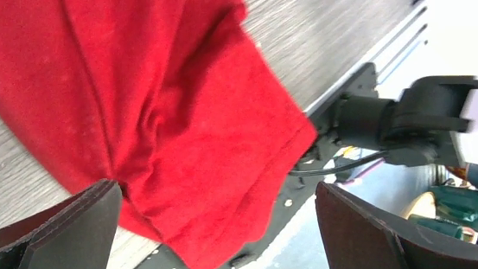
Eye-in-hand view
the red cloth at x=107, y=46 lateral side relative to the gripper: left
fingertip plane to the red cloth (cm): 10.1
